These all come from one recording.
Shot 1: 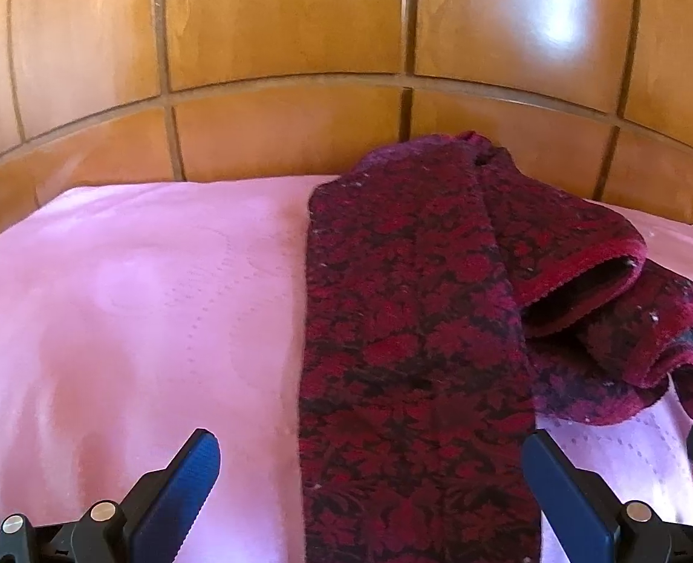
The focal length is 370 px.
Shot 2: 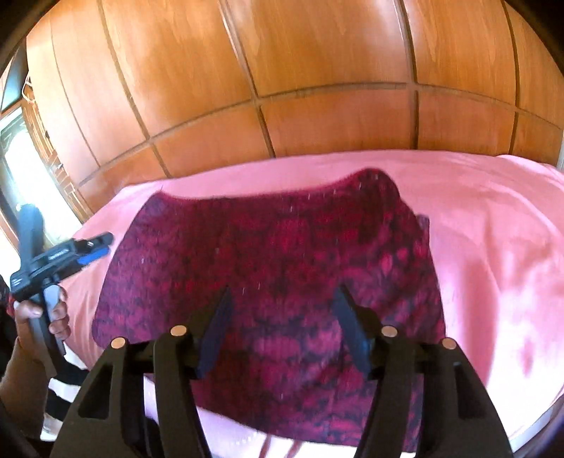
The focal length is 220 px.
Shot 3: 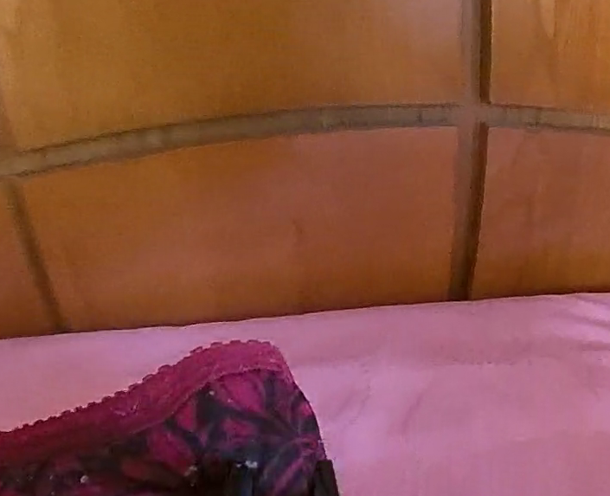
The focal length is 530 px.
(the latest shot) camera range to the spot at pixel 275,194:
41.2 cm
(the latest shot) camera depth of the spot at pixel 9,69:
34.0 cm
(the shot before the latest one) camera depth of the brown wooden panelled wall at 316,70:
35.9 cm
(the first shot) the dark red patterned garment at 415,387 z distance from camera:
16.8 cm
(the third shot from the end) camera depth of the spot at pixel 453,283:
18.5 cm
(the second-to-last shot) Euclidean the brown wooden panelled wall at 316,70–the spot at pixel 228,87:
20.6 cm
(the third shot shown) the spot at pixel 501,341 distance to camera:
40.4 cm
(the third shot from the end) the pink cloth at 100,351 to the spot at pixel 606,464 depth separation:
8.8 cm
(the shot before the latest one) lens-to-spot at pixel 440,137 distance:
38.0 cm
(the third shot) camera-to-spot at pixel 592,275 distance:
45.0 cm
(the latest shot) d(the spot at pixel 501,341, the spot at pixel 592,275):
13.1 cm
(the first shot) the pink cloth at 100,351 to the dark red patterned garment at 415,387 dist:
24.2 cm
